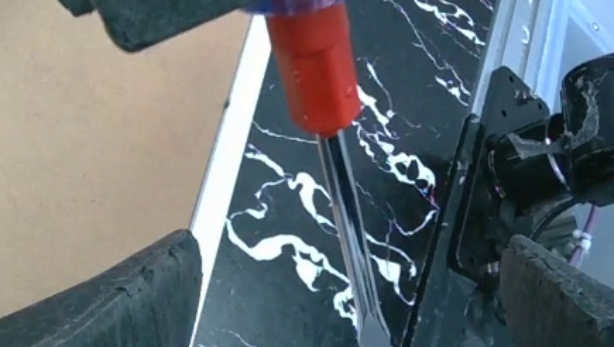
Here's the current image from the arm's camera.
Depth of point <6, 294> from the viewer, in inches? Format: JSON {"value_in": 10.1}
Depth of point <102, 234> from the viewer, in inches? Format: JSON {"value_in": 11.2}
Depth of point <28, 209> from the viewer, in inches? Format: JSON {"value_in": 10.6}
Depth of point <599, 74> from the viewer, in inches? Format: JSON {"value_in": 14.7}
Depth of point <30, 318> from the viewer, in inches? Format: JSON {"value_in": 3.7}
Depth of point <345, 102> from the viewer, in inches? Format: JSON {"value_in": 4.2}
